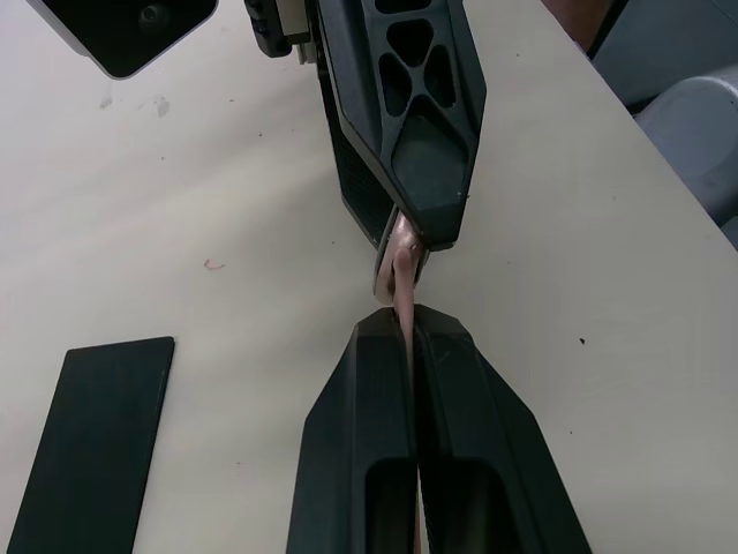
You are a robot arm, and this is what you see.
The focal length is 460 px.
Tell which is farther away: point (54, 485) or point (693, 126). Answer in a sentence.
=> Point (693, 126) is deeper.
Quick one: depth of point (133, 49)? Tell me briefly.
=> Estimated at 120 mm.
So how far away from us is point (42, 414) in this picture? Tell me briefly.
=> Estimated at 196 mm.
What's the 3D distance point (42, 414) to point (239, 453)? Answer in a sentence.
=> I get 105 mm.
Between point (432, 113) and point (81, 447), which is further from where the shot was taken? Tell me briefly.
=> point (81, 447)
